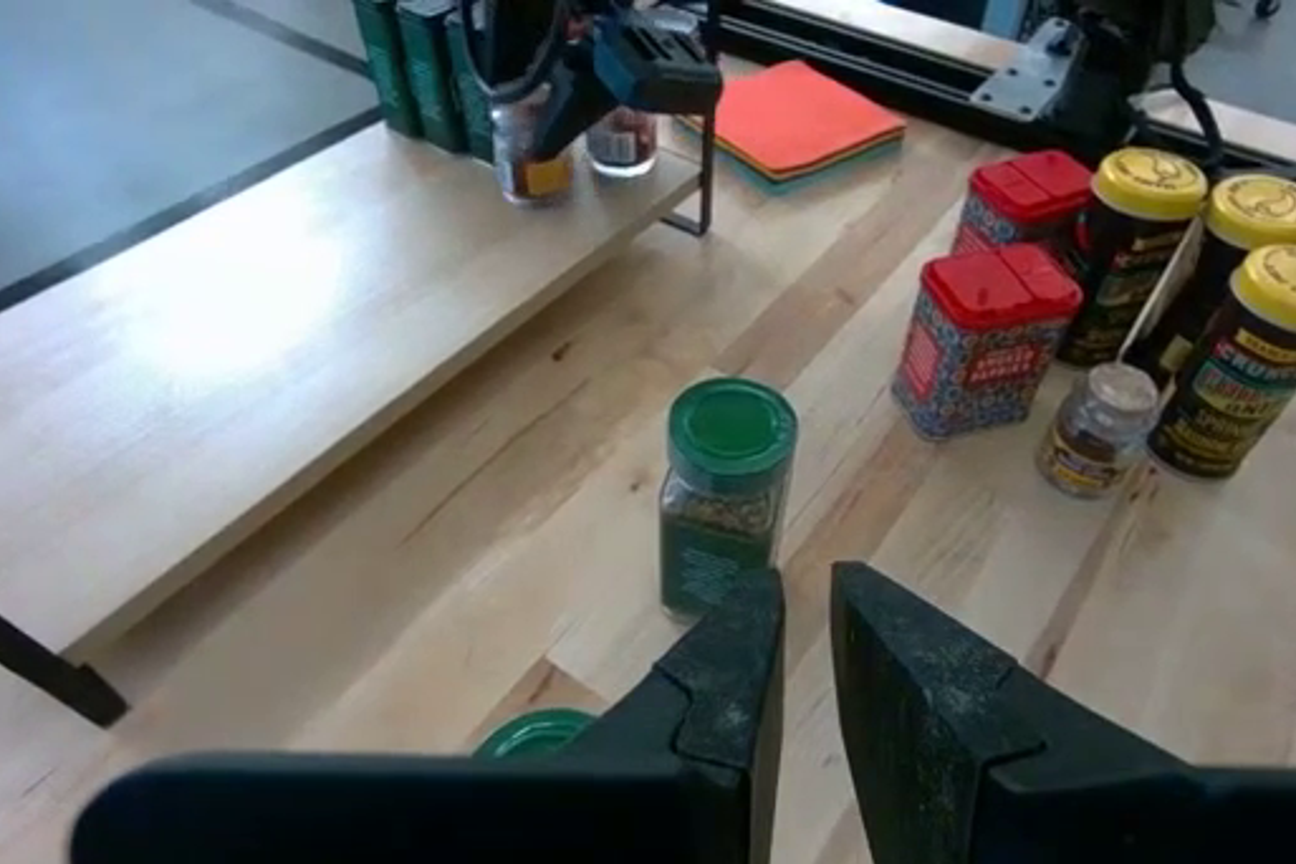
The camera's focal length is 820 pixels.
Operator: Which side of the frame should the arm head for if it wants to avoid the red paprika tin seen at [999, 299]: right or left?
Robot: left
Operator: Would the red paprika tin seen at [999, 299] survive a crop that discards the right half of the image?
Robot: no
